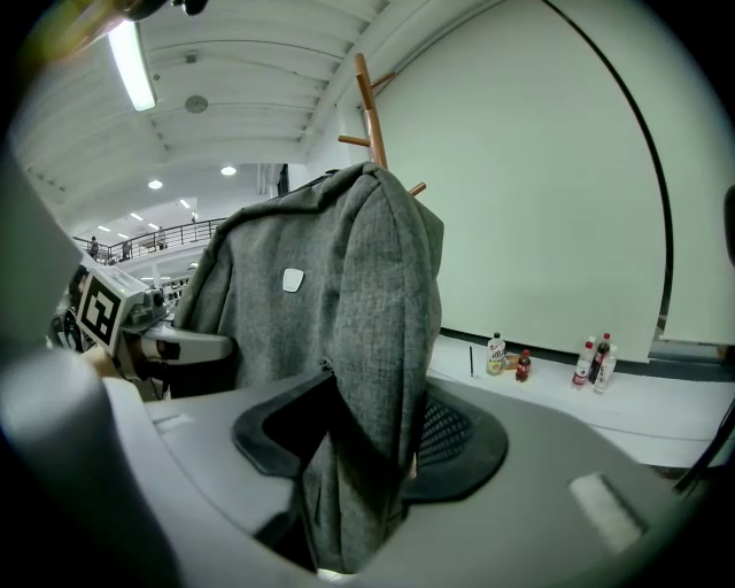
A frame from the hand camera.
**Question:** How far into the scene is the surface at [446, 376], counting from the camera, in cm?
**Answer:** Around 87.4 cm.

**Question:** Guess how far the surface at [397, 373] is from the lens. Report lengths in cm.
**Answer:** 8.6 cm.

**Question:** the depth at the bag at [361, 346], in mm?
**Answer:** About 94 mm from the camera.

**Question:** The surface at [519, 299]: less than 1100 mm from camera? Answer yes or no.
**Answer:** yes

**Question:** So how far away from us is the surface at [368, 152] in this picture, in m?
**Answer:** About 1.348 m.

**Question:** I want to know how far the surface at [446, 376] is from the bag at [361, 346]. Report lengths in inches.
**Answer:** Somewhere around 39.6 in.

